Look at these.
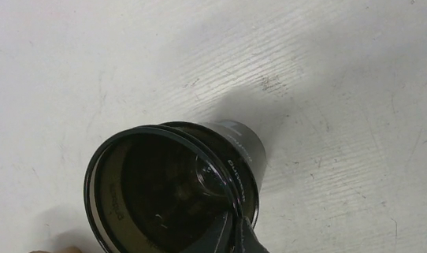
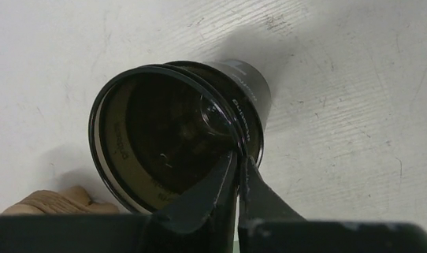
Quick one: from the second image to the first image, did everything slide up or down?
Down.
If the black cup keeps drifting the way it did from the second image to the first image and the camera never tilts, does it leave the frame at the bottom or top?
Bottom.
